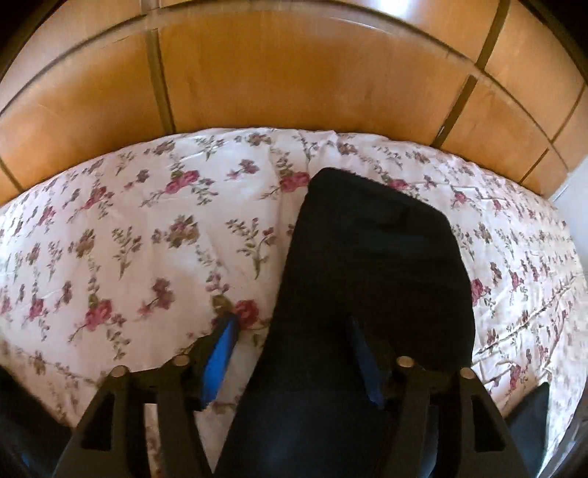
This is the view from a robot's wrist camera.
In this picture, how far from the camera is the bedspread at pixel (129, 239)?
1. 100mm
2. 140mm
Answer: 2
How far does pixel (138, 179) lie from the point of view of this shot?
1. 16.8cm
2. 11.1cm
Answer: 1
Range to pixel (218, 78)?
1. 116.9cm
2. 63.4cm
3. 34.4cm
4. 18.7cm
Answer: 4
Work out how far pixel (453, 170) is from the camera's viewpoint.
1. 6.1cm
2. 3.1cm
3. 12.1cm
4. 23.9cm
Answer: 4
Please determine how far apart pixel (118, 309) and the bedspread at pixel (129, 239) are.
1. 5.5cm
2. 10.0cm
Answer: 1
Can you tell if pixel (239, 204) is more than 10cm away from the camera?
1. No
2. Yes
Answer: 2
